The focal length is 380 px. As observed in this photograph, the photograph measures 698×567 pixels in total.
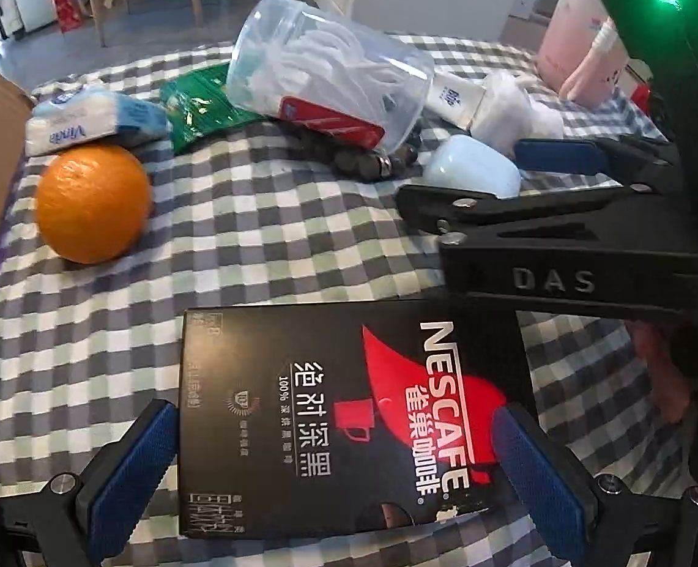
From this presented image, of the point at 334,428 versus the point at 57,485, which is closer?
the point at 57,485

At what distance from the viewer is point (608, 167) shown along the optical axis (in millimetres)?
141

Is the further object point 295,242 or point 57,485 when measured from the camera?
point 295,242

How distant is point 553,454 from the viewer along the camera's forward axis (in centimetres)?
7.5

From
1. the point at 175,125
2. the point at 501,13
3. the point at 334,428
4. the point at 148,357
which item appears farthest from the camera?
the point at 501,13

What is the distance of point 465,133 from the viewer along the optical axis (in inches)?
8.48

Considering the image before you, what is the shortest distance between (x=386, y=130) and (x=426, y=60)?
0.04 meters

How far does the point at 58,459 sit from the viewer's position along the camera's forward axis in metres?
0.10

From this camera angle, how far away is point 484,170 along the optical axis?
173 millimetres

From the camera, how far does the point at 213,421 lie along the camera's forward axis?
0.10m

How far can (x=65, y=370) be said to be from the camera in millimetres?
119

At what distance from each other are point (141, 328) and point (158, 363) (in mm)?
17

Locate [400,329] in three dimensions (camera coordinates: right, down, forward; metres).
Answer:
(0.017, 0.015, 0.122)

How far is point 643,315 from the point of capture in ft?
0.23

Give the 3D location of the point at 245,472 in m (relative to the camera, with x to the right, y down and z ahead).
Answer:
(-0.029, 0.054, 0.096)

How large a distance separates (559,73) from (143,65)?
341 mm

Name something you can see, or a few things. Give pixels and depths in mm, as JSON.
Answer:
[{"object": "green packet", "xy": [204, 108], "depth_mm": 184}, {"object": "black Nescafe box", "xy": [344, 423], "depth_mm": 106}, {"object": "orange", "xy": [93, 203], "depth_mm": 119}, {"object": "tissue pack", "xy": [87, 120], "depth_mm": 118}]

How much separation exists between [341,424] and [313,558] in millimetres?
54
